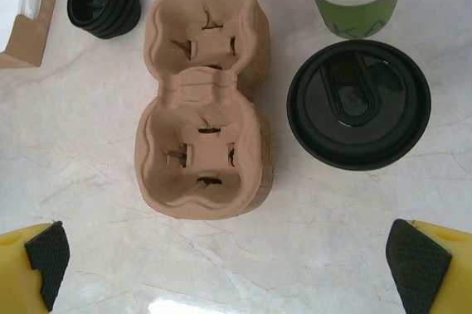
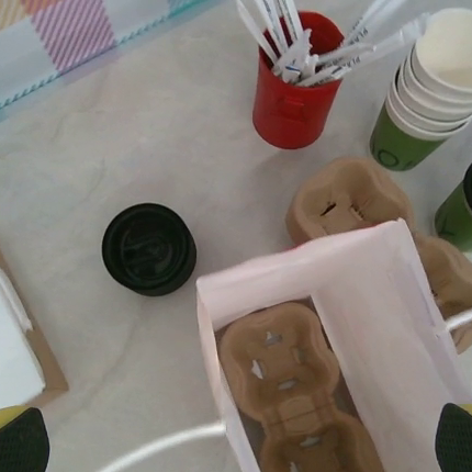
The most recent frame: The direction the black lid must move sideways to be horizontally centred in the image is right.
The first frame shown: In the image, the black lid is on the right.
